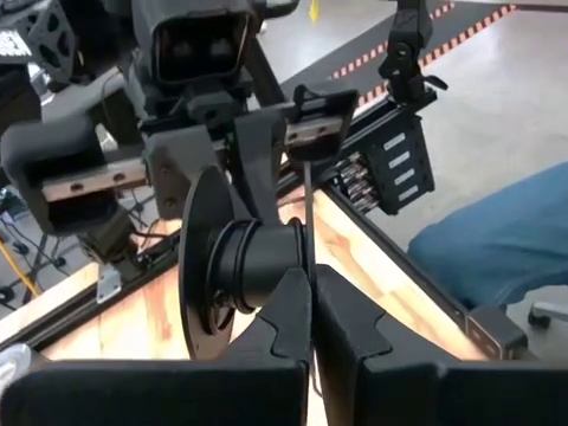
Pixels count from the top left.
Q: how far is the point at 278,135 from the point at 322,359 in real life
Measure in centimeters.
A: About 13.7 centimeters
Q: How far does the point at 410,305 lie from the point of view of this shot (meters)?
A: About 0.451 meters
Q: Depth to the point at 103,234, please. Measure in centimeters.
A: About 63.2 centimeters
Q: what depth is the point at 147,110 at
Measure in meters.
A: About 0.200 meters
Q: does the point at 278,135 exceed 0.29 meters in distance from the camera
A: No
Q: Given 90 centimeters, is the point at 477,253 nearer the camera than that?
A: Yes
